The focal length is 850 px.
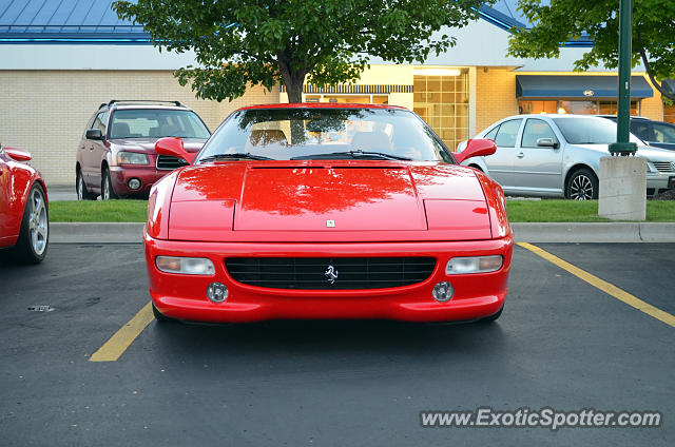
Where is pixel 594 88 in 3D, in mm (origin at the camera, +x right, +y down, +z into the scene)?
(7895, -4166, 26141)

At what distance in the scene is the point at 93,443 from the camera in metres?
3.17

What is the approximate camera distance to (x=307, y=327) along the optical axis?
4.99m

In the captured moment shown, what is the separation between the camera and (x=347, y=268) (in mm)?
4215

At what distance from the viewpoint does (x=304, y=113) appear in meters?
6.02

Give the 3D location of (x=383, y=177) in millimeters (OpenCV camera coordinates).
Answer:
(263, -263, 4879)

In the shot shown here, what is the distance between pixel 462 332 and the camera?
16.2ft

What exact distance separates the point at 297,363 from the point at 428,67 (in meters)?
22.8

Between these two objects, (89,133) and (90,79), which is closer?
(89,133)

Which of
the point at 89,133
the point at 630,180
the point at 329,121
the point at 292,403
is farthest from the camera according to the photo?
the point at 89,133

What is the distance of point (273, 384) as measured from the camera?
12.8 feet

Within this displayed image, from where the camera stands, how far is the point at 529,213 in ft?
34.6

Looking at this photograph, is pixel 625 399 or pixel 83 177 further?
pixel 83 177

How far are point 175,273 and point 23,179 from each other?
352cm

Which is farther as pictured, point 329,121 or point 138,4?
point 138,4

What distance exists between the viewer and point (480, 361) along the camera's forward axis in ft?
14.2

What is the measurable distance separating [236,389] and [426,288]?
1080 mm

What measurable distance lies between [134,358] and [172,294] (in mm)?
390

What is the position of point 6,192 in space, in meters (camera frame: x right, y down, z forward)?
(-2.63, -0.25, 6.77)

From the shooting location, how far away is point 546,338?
4.80 meters

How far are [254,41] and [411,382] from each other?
10203 millimetres

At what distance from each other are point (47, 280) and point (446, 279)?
3.79 meters

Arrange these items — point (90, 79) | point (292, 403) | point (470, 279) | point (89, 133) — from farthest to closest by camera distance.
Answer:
point (90, 79)
point (89, 133)
point (470, 279)
point (292, 403)
